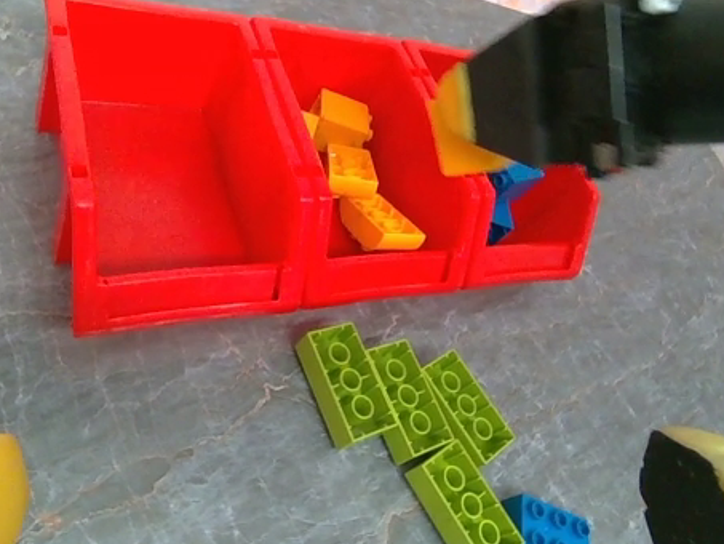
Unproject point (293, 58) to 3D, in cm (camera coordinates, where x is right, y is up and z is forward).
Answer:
(-4.6, 14.3, 41.2)

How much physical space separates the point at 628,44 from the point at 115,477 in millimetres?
281

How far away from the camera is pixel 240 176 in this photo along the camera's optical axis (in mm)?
382

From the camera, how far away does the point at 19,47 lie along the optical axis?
1.248 feet

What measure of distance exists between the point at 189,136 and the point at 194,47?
0.199 feet

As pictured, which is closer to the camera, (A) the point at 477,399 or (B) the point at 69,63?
(B) the point at 69,63

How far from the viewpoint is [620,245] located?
0.594 m

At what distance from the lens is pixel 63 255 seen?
0.318 metres

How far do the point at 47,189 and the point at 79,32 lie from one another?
0.090 metres

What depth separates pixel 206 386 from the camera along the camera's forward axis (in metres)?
0.333

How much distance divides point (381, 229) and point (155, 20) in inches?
7.25

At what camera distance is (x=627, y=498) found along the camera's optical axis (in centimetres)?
43.8

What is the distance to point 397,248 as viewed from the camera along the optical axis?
40.5 centimetres

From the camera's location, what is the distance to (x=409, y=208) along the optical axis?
440 millimetres

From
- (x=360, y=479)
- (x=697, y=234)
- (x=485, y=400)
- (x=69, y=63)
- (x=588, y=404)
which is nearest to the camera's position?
(x=69, y=63)

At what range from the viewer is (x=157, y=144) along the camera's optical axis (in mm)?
391

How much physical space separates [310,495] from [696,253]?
50.2cm

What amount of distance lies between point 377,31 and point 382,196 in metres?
0.213

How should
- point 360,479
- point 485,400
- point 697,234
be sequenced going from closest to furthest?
point 360,479, point 485,400, point 697,234

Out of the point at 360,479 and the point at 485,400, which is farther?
the point at 485,400

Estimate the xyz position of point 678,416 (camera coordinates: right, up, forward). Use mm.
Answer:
(244, -111, 507)

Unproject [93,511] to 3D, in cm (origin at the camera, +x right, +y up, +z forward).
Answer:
(-12.0, -10.6, 27.9)

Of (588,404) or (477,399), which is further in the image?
(588,404)
